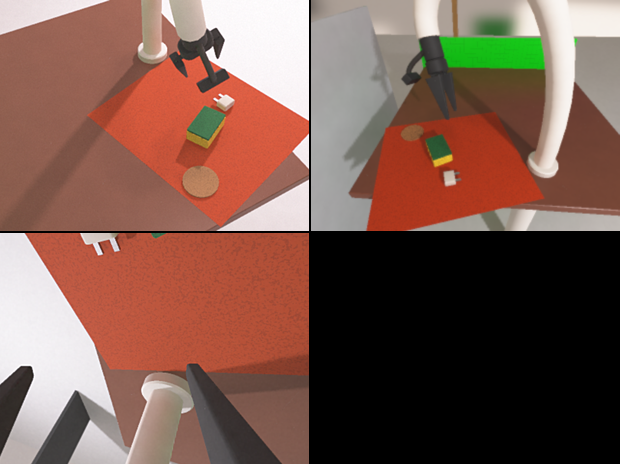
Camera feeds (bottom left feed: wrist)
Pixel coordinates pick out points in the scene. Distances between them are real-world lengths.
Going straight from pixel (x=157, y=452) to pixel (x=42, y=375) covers 2.301 metres.
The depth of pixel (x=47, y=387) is 2.554 metres.
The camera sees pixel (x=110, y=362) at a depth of 0.450 metres.
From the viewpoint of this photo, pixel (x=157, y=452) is 0.355 metres away.
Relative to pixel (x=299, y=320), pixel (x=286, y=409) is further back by 0.116 metres.
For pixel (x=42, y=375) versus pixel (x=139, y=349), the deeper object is pixel (x=42, y=375).
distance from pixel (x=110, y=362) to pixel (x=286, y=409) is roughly 0.279 metres
